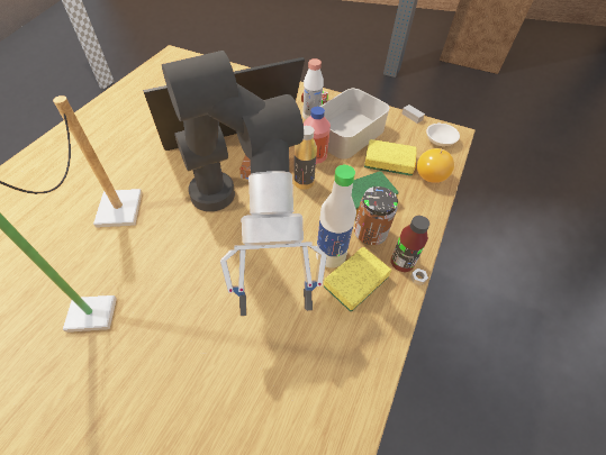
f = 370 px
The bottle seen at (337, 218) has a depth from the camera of 61.6 centimetres.
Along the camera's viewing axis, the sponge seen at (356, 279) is 68.7 centimetres out.
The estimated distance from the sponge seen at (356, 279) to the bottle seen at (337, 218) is 13.6 centimetres.
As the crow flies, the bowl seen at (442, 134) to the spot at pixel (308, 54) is 175.0 centimetres.
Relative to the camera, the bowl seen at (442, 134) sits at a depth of 98.0 centimetres.
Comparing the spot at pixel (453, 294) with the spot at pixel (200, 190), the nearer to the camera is the spot at pixel (200, 190).
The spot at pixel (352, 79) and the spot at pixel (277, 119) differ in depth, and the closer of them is the spot at pixel (277, 119).
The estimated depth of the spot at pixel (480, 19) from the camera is 217.0 centimetres.
